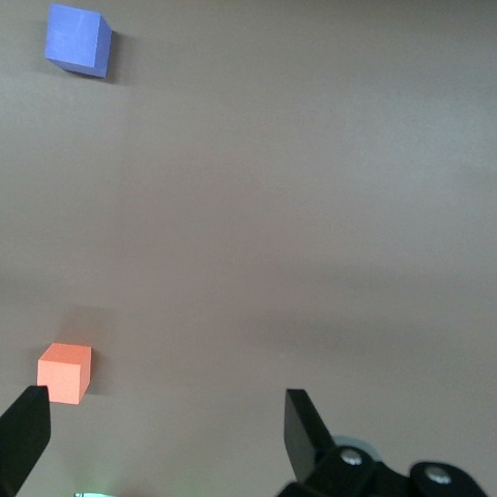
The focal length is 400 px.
Input: Would a rightward sideways sweep of the gripper, in the camera's view, be the direction that could clip the orange block located at <64, 364>?
Output: No.
Input: If a loop walks image rows from top to bottom, which of the orange block located at <64, 364> or the blue block located at <78, 41> does it hit last?
Output: The orange block.
Input: If the arm jogs its gripper a bit to the left in the camera image, does that move it away from or toward the orange block located at <64, 364>?
Output: Toward.
Input: With image rows numbered from the top starting at zero, is the row number of the blue block located at <78, 41> larger than that of the orange block located at <64, 364>?
Output: No.
